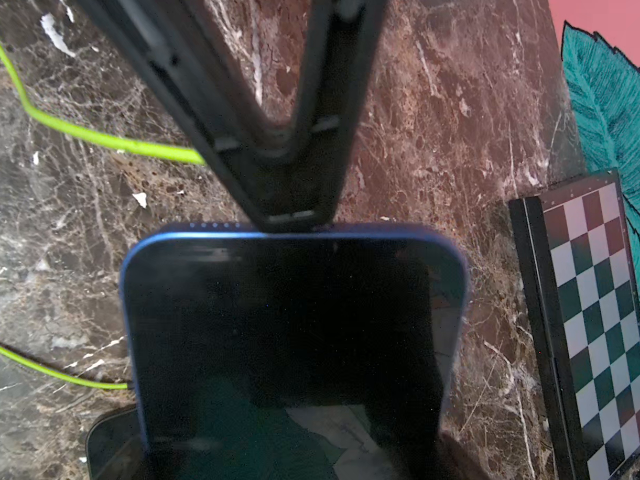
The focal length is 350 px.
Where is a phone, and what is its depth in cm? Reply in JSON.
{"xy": [340, 293], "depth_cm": 6.6}
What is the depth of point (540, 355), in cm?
34.2
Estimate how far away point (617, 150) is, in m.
0.40
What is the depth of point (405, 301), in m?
0.07
